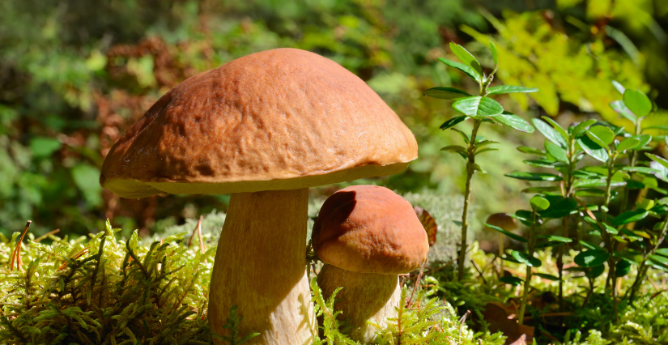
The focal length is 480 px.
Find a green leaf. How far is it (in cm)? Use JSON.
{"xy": [534, 176], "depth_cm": 20.7}
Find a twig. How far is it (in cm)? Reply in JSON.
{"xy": [19, 250], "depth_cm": 22.0}
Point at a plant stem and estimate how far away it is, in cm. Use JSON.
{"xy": [607, 236], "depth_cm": 20.4}
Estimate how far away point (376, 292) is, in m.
0.191
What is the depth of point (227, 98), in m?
0.149
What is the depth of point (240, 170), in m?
0.136
